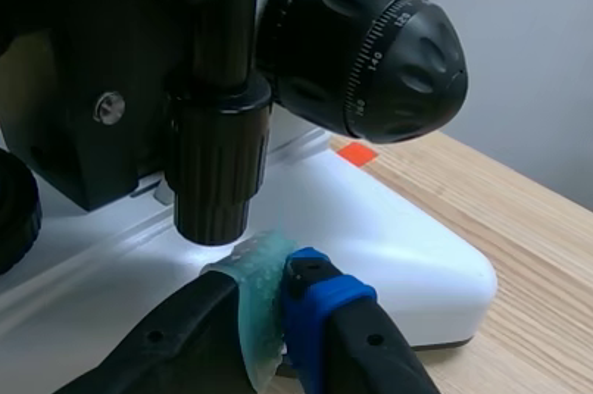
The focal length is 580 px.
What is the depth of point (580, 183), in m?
1.257
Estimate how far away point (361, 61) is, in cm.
17.0
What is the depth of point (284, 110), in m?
0.233
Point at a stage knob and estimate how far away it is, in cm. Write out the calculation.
Position in the image: (214, 160)
Opposite edges: (173, 111), (268, 121)
Apparent size = sqrt((268 - 173)^2 + (121 - 111)^2) = 96 px
True size ≈ 2.4 cm
Distance = focal length * true size / apparent size = 580 * 2.4 / 96 = 14.5 cm
